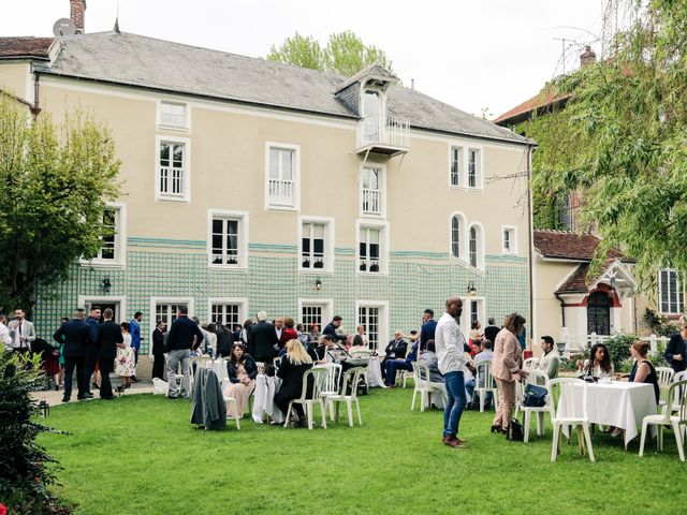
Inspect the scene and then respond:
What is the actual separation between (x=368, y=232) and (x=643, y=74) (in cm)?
1768

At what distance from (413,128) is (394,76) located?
198 centimetres

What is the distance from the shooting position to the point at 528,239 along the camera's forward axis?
29469mm

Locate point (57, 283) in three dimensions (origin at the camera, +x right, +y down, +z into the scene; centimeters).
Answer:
(-778, 72, 1997)

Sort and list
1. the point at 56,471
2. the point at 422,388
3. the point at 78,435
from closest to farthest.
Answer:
1. the point at 56,471
2. the point at 78,435
3. the point at 422,388

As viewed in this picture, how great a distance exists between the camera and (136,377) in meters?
20.9

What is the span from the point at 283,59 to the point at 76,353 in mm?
28467

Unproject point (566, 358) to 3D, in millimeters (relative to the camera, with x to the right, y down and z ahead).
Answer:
(7795, 3550, 25688)

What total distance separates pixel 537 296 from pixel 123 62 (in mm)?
17737

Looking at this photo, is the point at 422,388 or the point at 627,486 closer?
the point at 627,486

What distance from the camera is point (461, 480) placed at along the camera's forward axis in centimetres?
790

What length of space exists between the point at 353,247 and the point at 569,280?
10.0 m

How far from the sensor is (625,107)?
8703mm

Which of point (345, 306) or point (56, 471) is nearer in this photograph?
point (56, 471)

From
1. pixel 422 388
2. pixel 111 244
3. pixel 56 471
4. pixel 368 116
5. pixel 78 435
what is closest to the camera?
pixel 56 471

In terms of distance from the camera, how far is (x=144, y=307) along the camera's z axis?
21406 mm

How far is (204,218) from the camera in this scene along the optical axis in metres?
22.7

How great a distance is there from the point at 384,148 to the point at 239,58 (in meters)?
6.70

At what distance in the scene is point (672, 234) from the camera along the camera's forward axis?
8.37 m

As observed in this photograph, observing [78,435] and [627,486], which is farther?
[78,435]

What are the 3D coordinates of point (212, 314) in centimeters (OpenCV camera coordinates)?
(-409, 179, 2283)

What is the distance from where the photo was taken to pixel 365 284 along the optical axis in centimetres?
2556

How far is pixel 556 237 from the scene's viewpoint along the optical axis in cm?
3138
